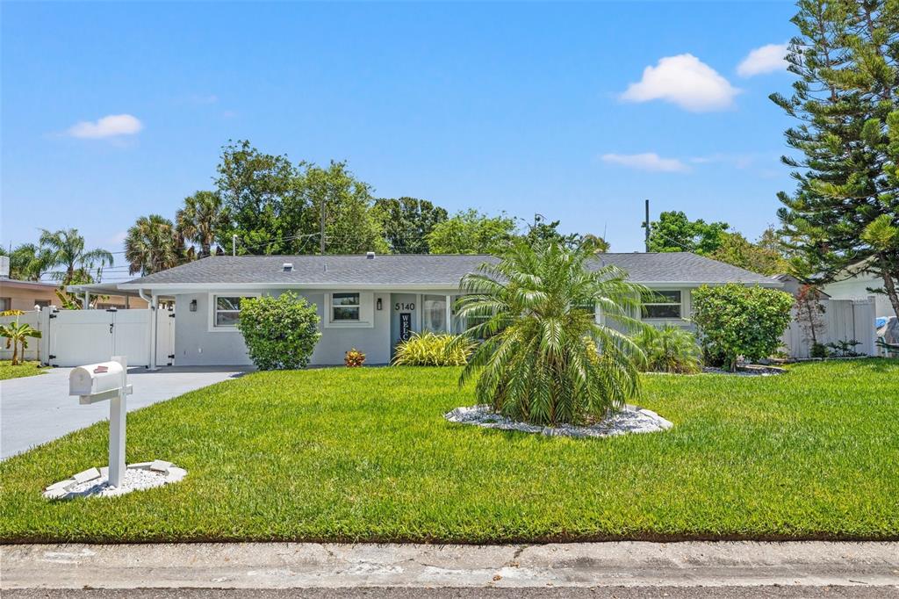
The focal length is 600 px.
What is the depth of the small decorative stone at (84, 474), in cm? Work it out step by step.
Edges: (74, 480), (99, 471)
Actual size ≈ 23.9 cm
Apparent size = √((99 − 74)² + (480 − 471)²) = 27 px
Distance from the camera = focal length × actual size / apparent size = 600 × 23.9 / 27 = 531.1 cm
